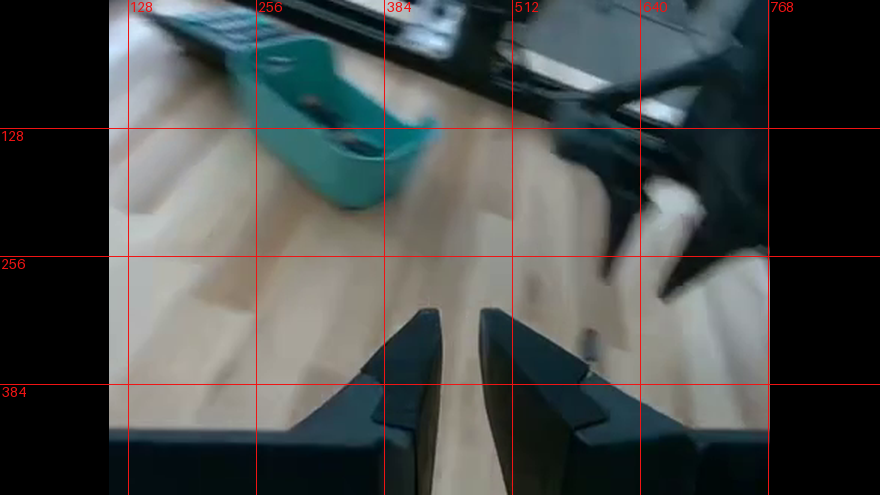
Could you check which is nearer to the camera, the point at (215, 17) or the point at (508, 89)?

point at (215, 17)

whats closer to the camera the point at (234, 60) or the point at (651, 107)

point at (234, 60)

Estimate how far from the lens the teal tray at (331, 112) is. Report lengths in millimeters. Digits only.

432

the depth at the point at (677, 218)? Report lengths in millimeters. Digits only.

517

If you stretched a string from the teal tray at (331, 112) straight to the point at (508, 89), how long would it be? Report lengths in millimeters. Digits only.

224

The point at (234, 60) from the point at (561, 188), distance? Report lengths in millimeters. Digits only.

317

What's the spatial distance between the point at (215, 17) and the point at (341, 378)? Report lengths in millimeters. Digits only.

370

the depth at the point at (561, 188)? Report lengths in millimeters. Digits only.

486

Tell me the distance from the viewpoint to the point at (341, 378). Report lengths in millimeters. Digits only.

281

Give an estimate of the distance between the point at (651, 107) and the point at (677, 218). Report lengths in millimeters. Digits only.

187

